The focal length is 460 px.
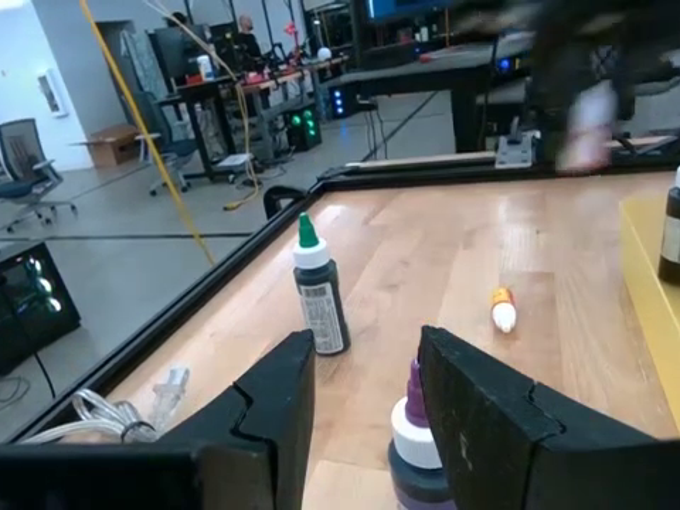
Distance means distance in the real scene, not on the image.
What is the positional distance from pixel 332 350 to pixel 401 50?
1068mm

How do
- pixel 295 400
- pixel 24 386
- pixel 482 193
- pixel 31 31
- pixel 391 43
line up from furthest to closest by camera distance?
pixel 31 31, pixel 24 386, pixel 391 43, pixel 482 193, pixel 295 400

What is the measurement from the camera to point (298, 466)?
0.078m

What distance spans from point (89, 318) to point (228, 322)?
87.37 inches

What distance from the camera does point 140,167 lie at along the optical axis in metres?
5.358

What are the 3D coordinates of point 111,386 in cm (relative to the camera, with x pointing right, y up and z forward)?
(-19.7, -11.3, 38.3)

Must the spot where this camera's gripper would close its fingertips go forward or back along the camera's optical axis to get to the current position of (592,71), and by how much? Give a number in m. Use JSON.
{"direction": "forward", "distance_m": 0.172}

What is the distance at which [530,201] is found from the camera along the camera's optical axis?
2.014ft

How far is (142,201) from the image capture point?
430.7 centimetres

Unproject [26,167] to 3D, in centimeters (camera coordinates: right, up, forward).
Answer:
(-313.0, 86.8, 440.7)

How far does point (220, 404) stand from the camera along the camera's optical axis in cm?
6.7

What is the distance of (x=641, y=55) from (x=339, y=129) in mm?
5003

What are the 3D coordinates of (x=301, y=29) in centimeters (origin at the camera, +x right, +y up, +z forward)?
(-37.9, 216.5, 438.2)

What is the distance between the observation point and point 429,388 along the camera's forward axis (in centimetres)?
9.6

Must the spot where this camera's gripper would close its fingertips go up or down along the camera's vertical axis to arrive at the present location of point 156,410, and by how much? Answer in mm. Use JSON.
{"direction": "down", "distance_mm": 94}

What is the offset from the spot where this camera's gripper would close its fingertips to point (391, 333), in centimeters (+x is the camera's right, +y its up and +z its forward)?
(3.9, -4.9, 29.2)

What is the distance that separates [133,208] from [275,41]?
2110 mm

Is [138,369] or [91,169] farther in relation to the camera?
[91,169]

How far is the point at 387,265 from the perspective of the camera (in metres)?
0.517

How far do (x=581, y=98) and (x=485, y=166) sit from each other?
17.66 inches

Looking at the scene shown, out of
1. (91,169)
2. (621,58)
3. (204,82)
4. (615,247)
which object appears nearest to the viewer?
(621,58)

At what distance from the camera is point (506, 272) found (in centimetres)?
45.9

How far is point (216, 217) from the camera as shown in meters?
3.399

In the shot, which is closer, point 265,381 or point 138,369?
point 265,381

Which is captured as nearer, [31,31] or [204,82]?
[204,82]

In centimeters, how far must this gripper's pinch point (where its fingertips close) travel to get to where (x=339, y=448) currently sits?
21.4

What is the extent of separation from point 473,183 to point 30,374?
2.120 m
